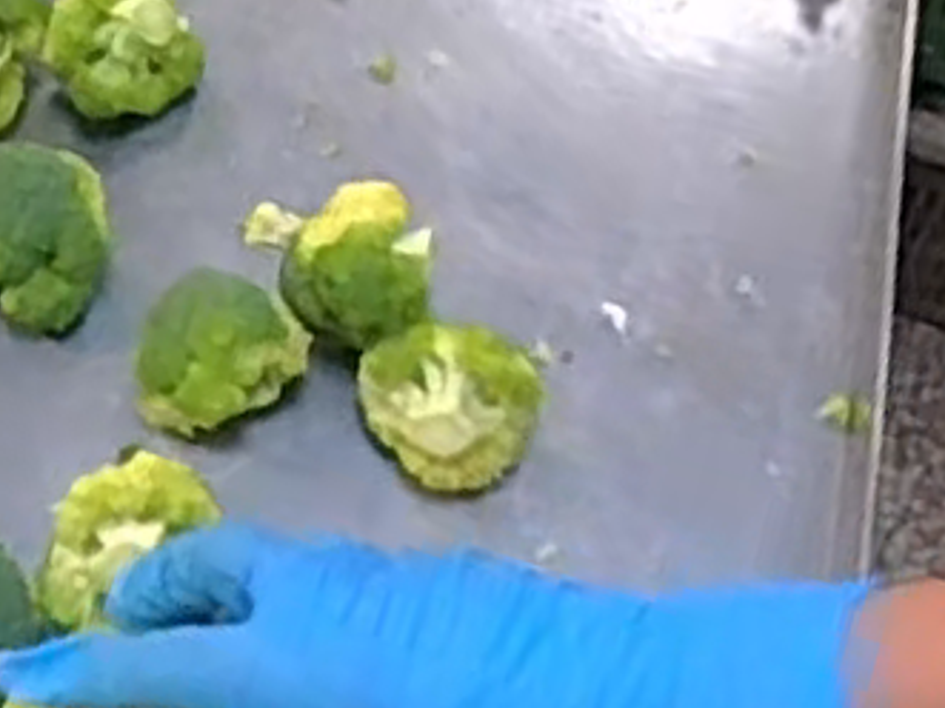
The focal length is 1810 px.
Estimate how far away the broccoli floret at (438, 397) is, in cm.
52.9
